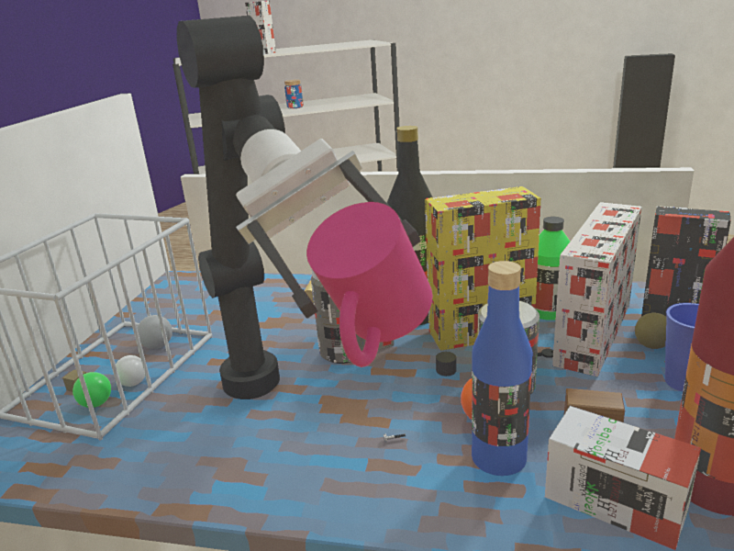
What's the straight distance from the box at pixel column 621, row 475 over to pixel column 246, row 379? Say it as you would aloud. forty-six centimetres
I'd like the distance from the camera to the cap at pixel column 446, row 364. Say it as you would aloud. eighty-one centimetres
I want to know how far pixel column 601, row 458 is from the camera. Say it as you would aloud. fifty-six centimetres
